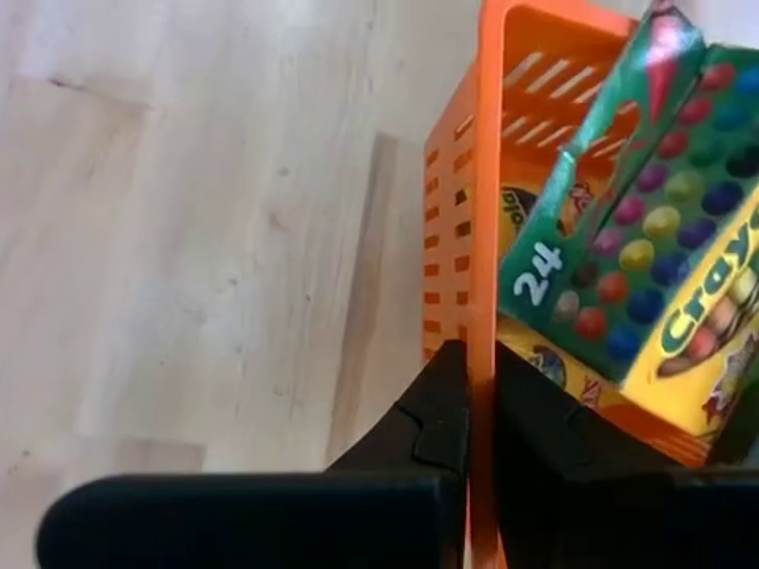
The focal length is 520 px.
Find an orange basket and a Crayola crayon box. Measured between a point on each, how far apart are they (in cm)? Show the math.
Orange basket: at (551, 40), depth ~ 10.7 cm
Crayola crayon box: at (649, 290), depth ~ 9.6 cm
Offset across the image ~ 5.4 cm
Depth offset = 10.7 - 9.6 = 1.1 cm
Distance = sqrt(offset across the image**2 + depth offset**2) = sqrt(5.4**2 + 1.1**2) = 5.5 cm
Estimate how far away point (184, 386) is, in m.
0.190
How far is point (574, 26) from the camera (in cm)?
10.2
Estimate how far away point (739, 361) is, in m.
0.104
